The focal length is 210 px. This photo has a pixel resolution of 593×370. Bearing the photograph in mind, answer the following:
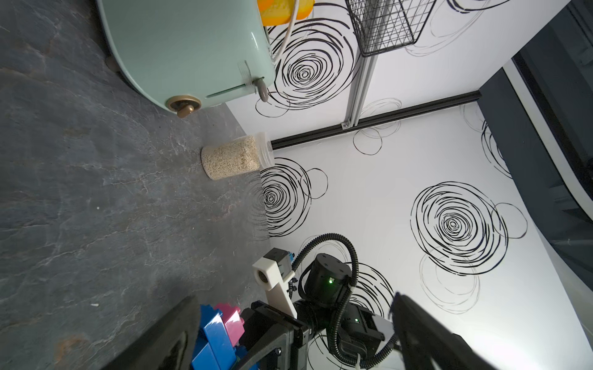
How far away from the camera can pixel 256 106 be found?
2.208 feet

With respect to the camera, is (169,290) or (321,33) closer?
(169,290)

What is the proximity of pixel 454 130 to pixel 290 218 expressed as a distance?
729 millimetres

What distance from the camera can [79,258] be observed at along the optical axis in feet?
0.510

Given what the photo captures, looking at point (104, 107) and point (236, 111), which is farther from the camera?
point (236, 111)

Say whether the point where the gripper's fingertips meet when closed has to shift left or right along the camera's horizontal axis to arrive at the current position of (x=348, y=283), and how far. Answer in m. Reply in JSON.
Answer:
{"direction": "right", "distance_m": 0.084}

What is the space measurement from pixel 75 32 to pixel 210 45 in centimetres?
11.7

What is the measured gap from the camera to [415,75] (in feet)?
2.212

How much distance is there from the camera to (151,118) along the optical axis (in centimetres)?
26.7

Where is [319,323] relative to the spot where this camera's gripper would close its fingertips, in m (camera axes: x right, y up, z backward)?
(0.038, -0.148, -0.227)

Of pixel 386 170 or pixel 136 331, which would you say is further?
pixel 386 170

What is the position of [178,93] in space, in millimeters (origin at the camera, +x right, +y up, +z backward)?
(-136, 104, -245)

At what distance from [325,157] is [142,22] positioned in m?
0.723

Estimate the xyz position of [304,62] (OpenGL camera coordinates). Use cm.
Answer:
(2.9, 31.8, -56.3)

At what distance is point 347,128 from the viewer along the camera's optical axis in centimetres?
85.6

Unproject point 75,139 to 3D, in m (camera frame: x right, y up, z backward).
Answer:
(-0.180, 0.037, -0.170)

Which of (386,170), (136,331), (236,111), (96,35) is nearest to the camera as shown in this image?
(136,331)

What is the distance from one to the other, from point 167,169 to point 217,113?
0.264 meters

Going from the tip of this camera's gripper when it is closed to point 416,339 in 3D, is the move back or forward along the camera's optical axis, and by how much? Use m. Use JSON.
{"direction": "back", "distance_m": 0.018}

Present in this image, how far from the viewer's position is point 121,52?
0.205m

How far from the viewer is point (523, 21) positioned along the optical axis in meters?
0.559

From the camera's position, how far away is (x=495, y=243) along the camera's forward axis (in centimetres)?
71.0

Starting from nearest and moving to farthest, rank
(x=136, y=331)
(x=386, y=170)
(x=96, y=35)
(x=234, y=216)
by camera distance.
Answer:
(x=136, y=331), (x=96, y=35), (x=234, y=216), (x=386, y=170)

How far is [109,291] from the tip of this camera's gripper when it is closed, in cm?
17.5

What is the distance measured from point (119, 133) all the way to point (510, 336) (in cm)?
107.9

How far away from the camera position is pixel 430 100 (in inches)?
32.58

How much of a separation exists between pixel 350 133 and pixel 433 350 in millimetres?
876
